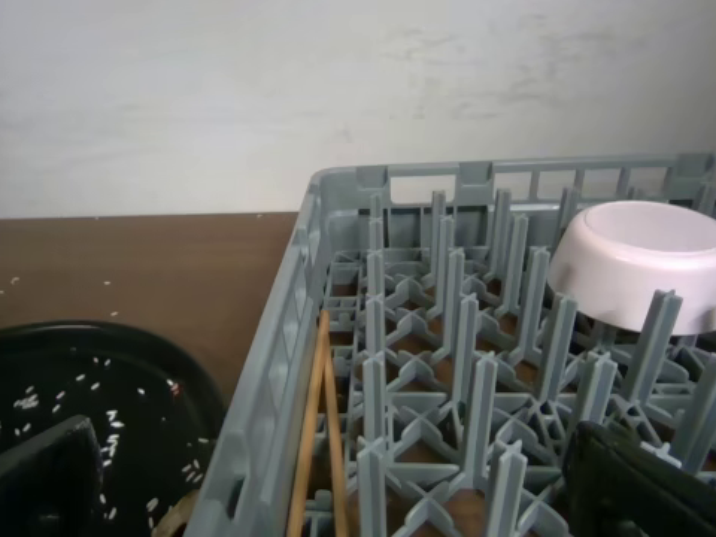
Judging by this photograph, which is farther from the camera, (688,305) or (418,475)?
(688,305)

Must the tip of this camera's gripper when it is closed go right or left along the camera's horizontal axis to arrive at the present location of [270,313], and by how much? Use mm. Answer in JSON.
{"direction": "left", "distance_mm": 41}

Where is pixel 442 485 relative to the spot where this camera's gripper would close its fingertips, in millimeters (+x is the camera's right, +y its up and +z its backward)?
(51, -81, -165)

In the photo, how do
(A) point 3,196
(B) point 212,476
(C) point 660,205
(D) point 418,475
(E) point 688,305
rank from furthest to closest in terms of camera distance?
(A) point 3,196 → (C) point 660,205 → (E) point 688,305 → (D) point 418,475 → (B) point 212,476

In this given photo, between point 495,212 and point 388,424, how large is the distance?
249 mm

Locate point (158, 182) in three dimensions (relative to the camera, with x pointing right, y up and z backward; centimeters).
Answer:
(-26.8, 11.5, -63.2)

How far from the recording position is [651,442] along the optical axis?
11.18 inches

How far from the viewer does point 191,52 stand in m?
0.551

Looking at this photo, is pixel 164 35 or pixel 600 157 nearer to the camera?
pixel 600 157

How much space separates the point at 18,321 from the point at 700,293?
0.553 m

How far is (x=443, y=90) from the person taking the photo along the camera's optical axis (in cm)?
55.8

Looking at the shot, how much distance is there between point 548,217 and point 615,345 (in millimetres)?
164

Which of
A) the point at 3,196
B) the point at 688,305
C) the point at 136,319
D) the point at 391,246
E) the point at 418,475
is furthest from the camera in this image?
the point at 3,196

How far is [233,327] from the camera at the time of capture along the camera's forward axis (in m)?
0.426

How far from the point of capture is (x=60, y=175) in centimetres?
63.3

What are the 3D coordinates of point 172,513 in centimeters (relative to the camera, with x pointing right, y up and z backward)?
(-10.3, -13.5, -25.9)

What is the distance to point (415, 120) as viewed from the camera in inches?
22.68

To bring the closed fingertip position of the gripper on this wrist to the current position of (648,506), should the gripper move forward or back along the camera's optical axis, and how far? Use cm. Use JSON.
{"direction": "back", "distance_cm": 2.1}

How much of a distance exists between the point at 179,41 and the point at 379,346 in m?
0.435

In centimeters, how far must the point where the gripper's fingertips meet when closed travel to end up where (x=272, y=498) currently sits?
14.6

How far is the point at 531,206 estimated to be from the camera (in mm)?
479

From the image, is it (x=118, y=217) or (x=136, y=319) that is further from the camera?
(x=118, y=217)

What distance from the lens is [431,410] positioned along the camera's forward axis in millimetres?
305

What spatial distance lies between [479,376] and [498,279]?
0.746 ft

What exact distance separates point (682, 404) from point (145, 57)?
614 millimetres

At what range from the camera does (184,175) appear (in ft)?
2.051

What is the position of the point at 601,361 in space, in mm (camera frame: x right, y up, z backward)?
(112, -43, -229)
